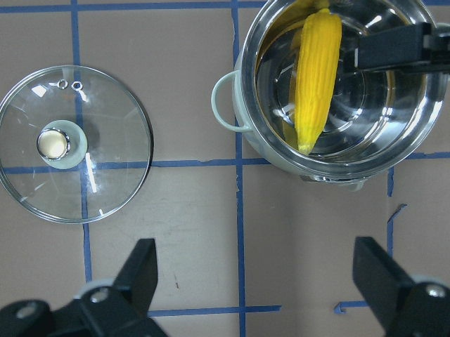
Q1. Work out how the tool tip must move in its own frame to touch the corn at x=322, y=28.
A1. Right: 0.096 m, up: 0.156 m and forward: 0.288 m.

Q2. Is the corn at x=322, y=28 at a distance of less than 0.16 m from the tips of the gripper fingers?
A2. No.

